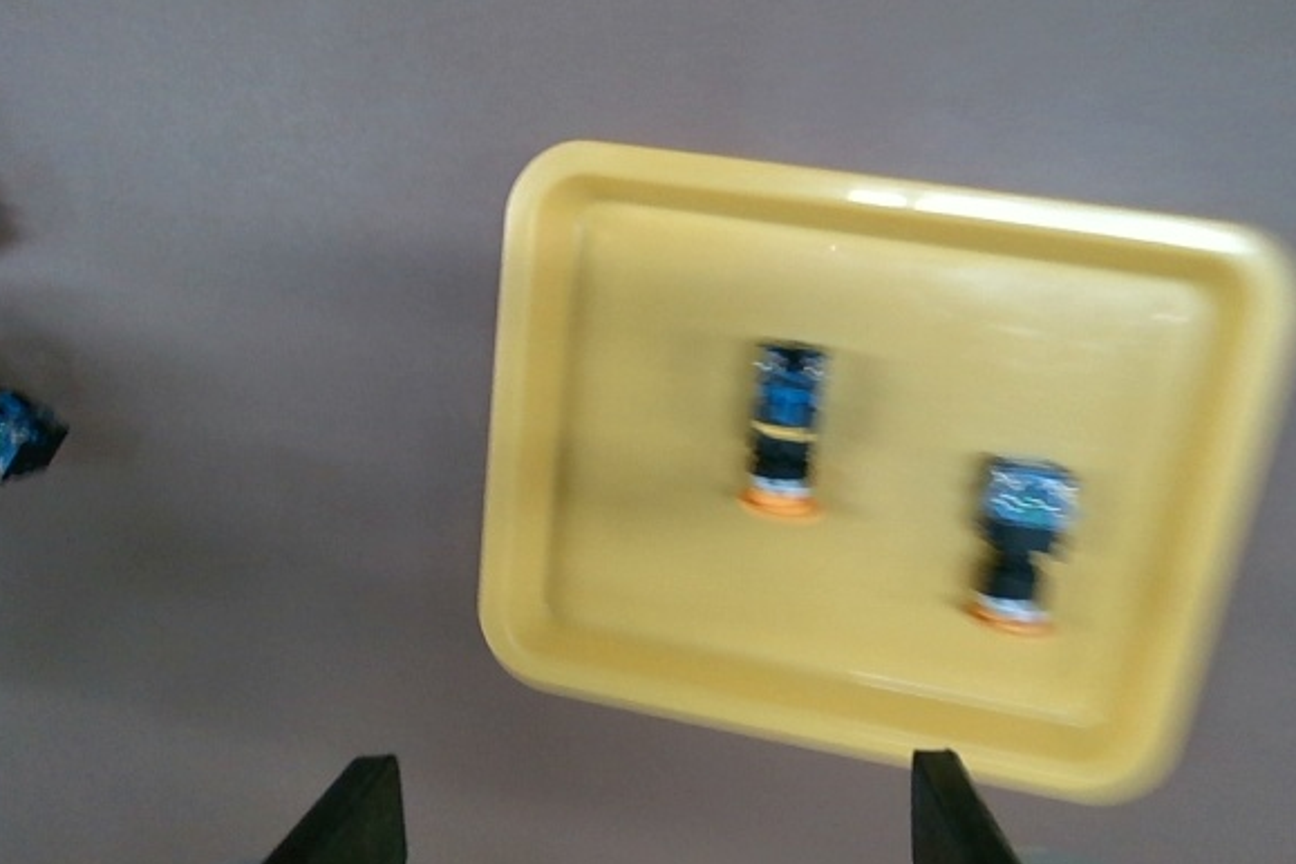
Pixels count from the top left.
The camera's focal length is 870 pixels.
How much is the width of the yellow tray located at (1115,345)? A rough figure will do.
Answer:
35 centimeters
